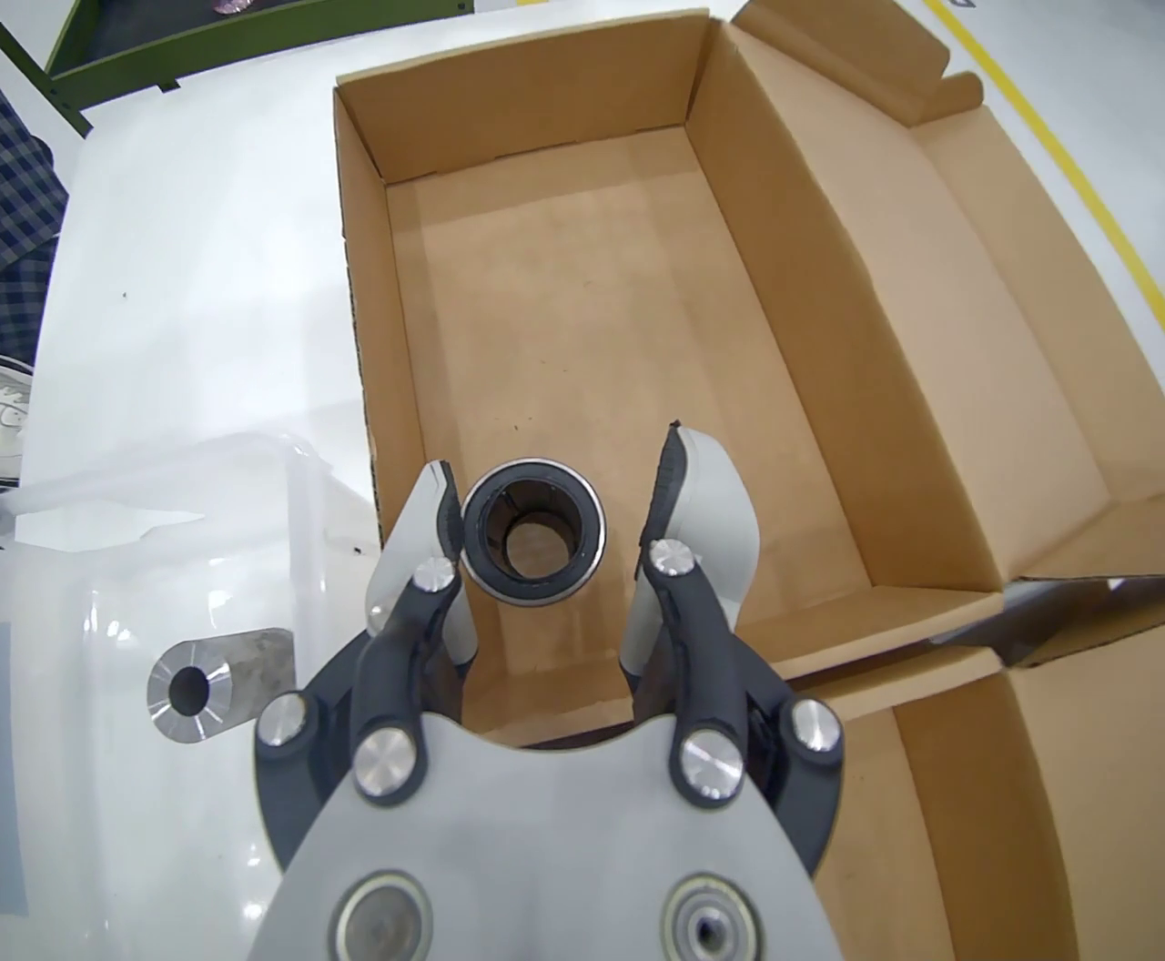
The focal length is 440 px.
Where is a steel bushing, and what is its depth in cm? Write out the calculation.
Pixel: (197, 692)
Opposite edges: (217, 635), (223, 731)
Size in pixels = sqrt((223 - 217)^2 + (731 - 635)^2) = 96 px
Physical size: about 3.5 cm
Depth = focal length * physical size / size in pixels = 440 * 3.5 / 96 = 16.0 cm
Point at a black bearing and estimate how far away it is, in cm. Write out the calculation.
Pixel: (481, 539)
Opposite edges: (533, 458), (536, 606)
Size in pixels = sqrt((536 - 533)^2 + (606 - 458)^2) = 148 px
Physical size: about 5.0 cm
Depth = focal length * physical size / size in pixels = 440 * 5.0 / 148 = 14.9 cm
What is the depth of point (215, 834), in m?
0.184
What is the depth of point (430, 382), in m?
0.237
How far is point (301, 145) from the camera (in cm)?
28.8
